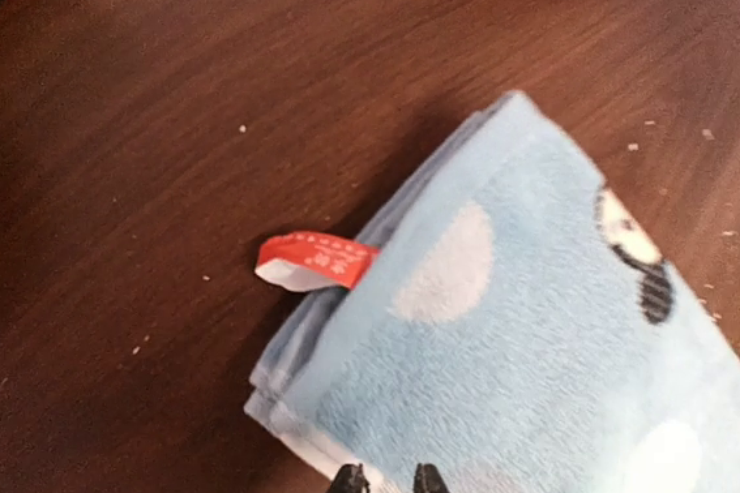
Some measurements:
Query: Estimate the left/right move needed to align the gripper with the towel located at (521,347).
Result: Right by 42 mm.
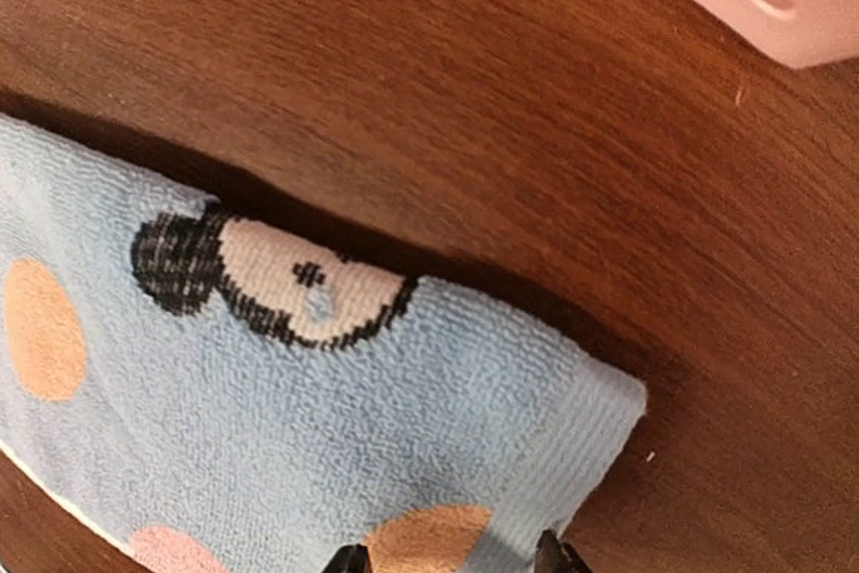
Query: Estimate the left/right move needed to align the gripper with the towel located at (242,400).
Result: Left by 43 mm.
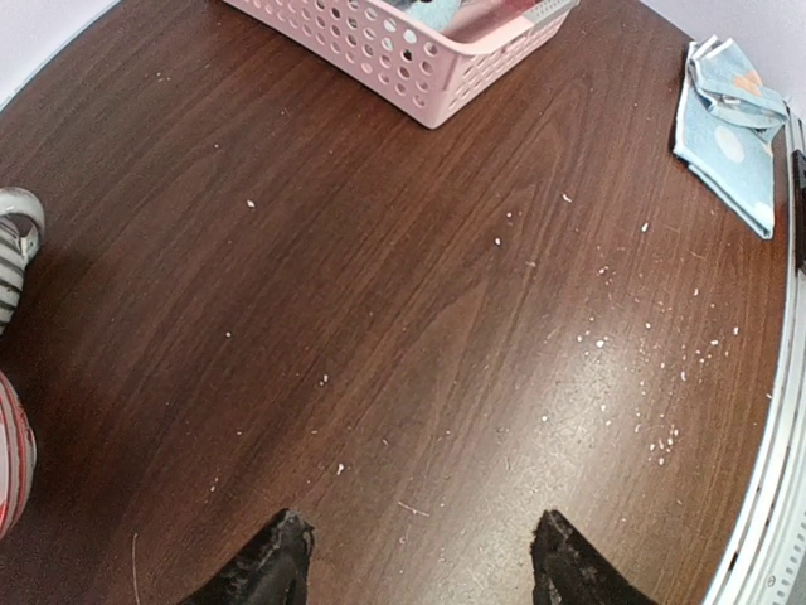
Query: Estimate the left/right move needed to align the gripper with the pink basket located at (426,72).
Result: Right by 4 mm.
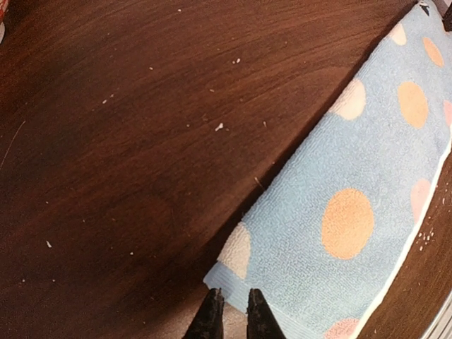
Query: Estimate the left/right move needed to align the gripper with the towel located at (322,243).
Result: Right by 55 mm.
